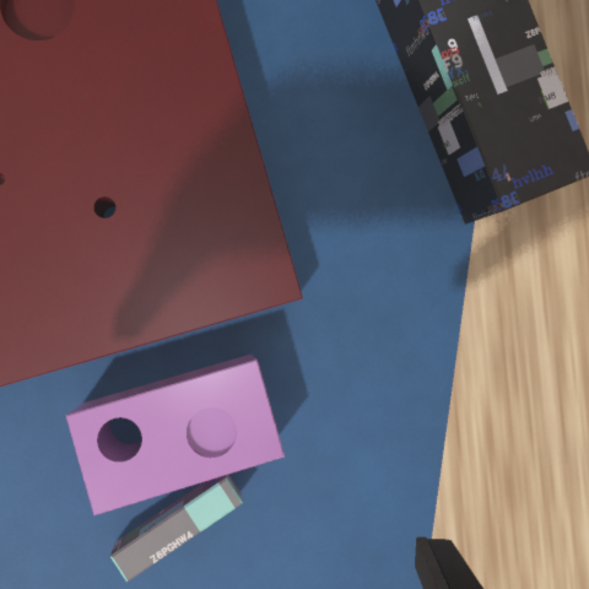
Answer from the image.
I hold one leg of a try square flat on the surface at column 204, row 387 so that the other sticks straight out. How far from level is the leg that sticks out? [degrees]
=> 90
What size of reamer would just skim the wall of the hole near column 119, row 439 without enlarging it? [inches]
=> 0.6
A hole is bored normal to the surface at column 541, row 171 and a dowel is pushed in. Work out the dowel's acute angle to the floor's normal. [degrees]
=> 0
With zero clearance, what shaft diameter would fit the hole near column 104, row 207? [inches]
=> 0.3
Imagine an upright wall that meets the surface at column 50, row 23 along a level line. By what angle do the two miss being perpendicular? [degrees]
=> 0
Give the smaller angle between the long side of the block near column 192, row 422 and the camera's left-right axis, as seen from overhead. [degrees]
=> 16
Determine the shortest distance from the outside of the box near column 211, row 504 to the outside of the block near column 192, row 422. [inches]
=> 0.2
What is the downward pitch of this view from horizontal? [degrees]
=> 82
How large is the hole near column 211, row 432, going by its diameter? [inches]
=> 0.7
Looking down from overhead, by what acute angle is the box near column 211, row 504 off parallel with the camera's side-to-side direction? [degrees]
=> 33
